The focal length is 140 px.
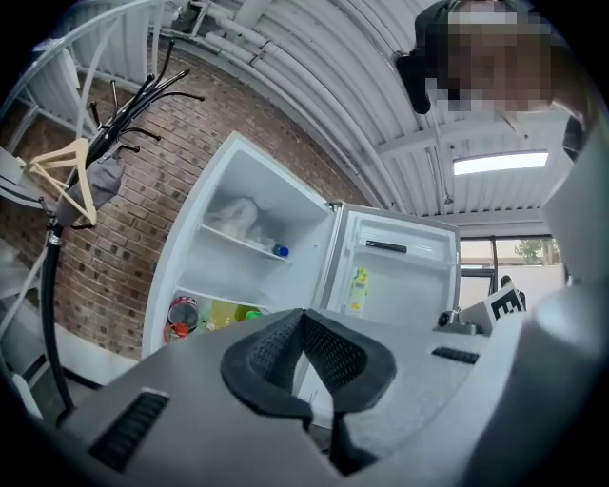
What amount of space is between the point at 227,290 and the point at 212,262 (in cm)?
16.9

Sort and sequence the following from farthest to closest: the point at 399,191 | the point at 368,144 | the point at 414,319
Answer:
the point at 399,191 → the point at 368,144 → the point at 414,319

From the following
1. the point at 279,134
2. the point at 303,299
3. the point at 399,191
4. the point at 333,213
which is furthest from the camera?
the point at 399,191

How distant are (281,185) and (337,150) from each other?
126.9 cm

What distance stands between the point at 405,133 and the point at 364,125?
503mm

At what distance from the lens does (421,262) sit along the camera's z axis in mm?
394

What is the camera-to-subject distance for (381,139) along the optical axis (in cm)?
144.0

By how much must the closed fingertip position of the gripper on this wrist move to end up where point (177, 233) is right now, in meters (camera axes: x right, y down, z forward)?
(-0.290, -0.071, 0.150)

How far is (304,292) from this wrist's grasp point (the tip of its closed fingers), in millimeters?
450

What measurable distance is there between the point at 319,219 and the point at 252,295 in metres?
0.576

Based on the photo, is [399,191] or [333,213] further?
[399,191]

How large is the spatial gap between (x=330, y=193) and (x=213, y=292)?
4.598ft

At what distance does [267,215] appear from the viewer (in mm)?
765

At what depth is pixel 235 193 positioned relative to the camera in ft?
1.924

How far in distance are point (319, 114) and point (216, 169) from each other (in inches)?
50.54

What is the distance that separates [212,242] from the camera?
66.6 cm

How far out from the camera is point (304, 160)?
1.280m

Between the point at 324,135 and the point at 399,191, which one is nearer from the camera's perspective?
the point at 324,135

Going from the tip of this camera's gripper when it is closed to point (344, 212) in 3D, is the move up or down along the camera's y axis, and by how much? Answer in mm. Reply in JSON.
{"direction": "up", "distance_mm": 165}

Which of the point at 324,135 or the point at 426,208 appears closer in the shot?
the point at 324,135

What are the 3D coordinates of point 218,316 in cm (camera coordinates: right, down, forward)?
(-31.6, 27.7, 45.1)

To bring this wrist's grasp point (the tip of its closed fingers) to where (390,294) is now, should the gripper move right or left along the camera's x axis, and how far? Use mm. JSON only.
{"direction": "right", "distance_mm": 261}

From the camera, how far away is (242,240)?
60.3 centimetres

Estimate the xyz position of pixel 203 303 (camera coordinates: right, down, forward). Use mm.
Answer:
(-504, 313, 601)

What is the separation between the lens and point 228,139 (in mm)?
328

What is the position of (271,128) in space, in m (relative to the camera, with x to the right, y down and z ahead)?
(-0.278, -0.969, 1.035)

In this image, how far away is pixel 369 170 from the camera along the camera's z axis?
157.4 centimetres
